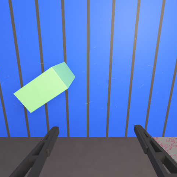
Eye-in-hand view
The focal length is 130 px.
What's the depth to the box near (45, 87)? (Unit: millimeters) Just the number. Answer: 214
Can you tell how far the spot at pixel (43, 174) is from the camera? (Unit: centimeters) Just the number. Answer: 64.2
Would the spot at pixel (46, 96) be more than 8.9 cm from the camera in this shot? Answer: yes
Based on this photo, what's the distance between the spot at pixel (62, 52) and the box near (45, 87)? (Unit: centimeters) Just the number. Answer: 11.2
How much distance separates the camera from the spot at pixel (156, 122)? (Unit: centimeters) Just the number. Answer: 33.5
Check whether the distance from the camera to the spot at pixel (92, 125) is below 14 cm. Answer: no
